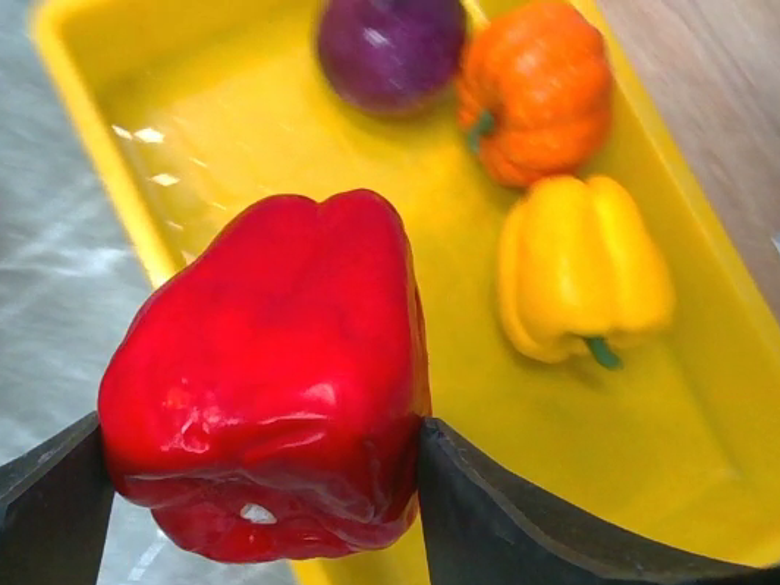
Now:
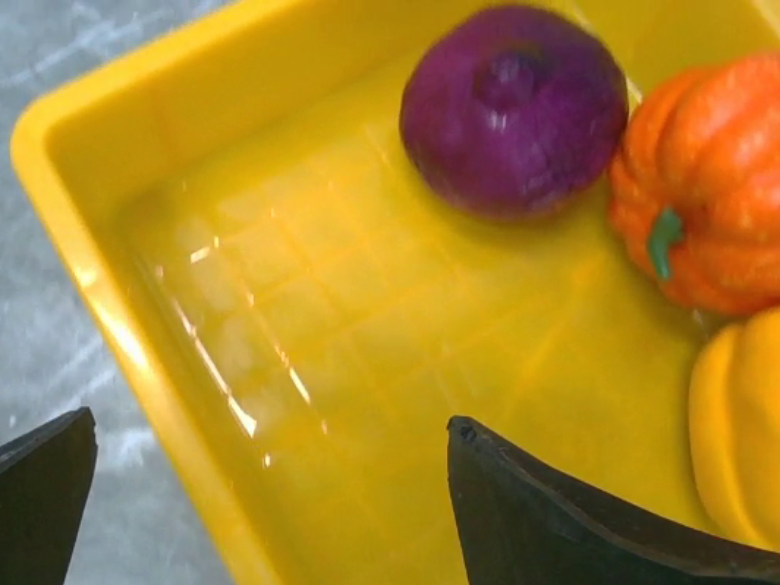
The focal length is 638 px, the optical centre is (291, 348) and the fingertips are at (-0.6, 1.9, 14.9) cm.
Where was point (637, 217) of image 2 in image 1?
[470, 117]
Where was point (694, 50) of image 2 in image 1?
out of view
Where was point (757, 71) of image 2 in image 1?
[533, 11]
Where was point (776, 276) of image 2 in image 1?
[542, 154]
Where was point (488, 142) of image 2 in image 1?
[366, 52]
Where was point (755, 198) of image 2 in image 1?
[527, 98]
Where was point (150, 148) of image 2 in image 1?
[131, 40]
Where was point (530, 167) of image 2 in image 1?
[395, 73]
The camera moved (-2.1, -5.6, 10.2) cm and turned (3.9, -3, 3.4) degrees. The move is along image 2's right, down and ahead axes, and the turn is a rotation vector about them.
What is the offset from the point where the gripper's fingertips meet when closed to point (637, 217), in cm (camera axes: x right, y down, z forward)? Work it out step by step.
Match in image 1: (470, 117)
Lens distortion: small
Without the rotation = (470, 117) rotated by (-3.9, 3, -3.4) degrees = (489, 151)
Disparity in x = 489 - 637 = -148 px
Pixels from centre = 489 - 291 = 198 px
Depth = (focal length * move right - pixels from centre * move ahead) / disparity = (638 * (-2.1) - 198 * 10.2) / (-148) = (-1339.8 - 2019.6) / (-148) = -3359.4 / (-148) = 22.7 cm
Right of the camera = (x - centre x) * depth / focal length = (637 - 291) * 22.7 / 638 = 12.3 cm
Down from the camera = (y - centre y) * depth / focal length = (217 - 348) * 22.7 / 638 = -4.7 cm
From the fingertips = (right, down, depth) - fingertips = (12.3, -4.7, 22.7) - (-0.6, 1.9, 14.9) = (12.9, -6.6, 7.8) cm
Between the fingers? no
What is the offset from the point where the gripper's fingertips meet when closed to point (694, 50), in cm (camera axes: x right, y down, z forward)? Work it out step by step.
Match in image 1: out of view, so can't triangulate
Depth ~ 23.7 cm
Right of the camera ~ 15.2 cm
Down from the camera ~ -11.2 cm
From the fingertips = (right, down, depth) - fingertips = (15.2, -11.2, 23.7) - (-0.6, 1.9, 14.9) = (15.8, -13.1, 8.8) cm
Between the fingers? no
